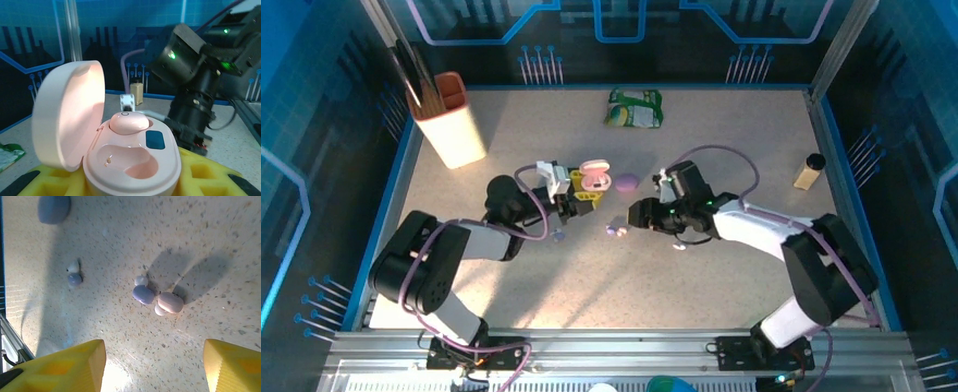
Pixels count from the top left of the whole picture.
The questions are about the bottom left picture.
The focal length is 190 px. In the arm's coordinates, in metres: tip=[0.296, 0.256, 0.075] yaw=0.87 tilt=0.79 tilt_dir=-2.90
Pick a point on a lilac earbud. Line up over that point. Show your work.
Lilac earbud: pixel (142, 294)
Where the gripper would land: (205, 323)
Error right in the picture ≈ -0.052 m
Error up in the picture ≈ 0.021 m
Picture right, in the arm's axes = (cos(yaw), sin(yaw)) = (cos(0.87), sin(0.87)) = (0.645, 0.764)
Picture up, in the arm's axes = (-sin(yaw), cos(yaw)) = (-0.764, 0.645)
Move = error right × picture right + error up × picture up = -0.052 × (0.645, 0.764) + 0.021 × (-0.764, 0.645) = (-0.050, -0.026) m
Target = tip + move = (0.296, 0.256) + (-0.050, -0.026) = (0.246, 0.230) m
Length of the move = √((-0.050)² + (-0.026)²) = 0.056 m
Lined up to begin with (within 0.02 m)? 0.056 ≥ 0.02, so no
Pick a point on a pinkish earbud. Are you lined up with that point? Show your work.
Pinkish earbud: pixel (169, 302)
Where the gripper would land: (205, 323)
Error right in the picture ≈ -0.023 m
Error up in the picture ≈ 0.016 m
Picture right, in the arm's axes = (cos(yaw), sin(yaw)) = (cos(0.87), sin(0.87)) = (0.645, 0.764)
Picture up, in the arm's axes = (-sin(yaw), cos(yaw)) = (-0.764, 0.645)
Move = error right × picture right + error up × picture up = -0.023 × (0.645, 0.764) + 0.016 × (-0.764, 0.645) = (-0.027, -0.007) m
Target = tip + move = (0.296, 0.256) + (-0.027, -0.007) = (0.269, 0.249) m
Length of the move = √((-0.027)² + (-0.007)²) = 0.028 m
Lined up (within 0.02 m)? 0.028 ≥ 0.02, so no
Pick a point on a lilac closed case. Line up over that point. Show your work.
Lilac closed case: pixel (54, 204)
Where the gripper would land: (205, 323)
Error right in the picture ≈ -0.192 m
Error up in the picture ≈ 0.131 m
Picture right, in the arm's axes = (cos(yaw), sin(yaw)) = (cos(0.87), sin(0.87)) = (0.645, 0.764)
Picture up, in the arm's axes = (-sin(yaw), cos(yaw)) = (-0.764, 0.645)
Move = error right × picture right + error up × picture up = -0.192 × (0.645, 0.764) + 0.131 × (-0.764, 0.645) = (-0.224, -0.062) m
Target = tip + move = (0.296, 0.256) + (-0.224, -0.062) = (0.072, 0.194) m
Length of the move = √((-0.224)² + (-0.062)²) = 0.232 m
Lined up to begin with (within 0.02 m)? 0.232 ≥ 0.02, so no
